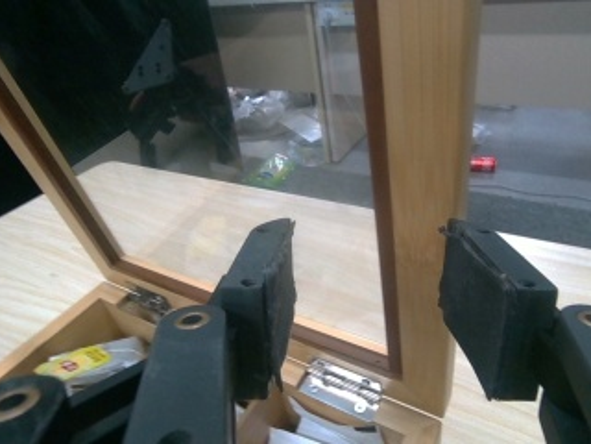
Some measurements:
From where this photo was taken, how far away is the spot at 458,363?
Around 262 mm.
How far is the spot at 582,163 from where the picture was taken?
Around 1490 mm.
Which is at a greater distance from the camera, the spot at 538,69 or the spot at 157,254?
The spot at 538,69.
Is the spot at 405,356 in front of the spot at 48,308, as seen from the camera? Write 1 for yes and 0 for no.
1
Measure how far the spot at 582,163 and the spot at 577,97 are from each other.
Around 389 mm.
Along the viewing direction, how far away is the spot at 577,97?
Around 1224 mm.
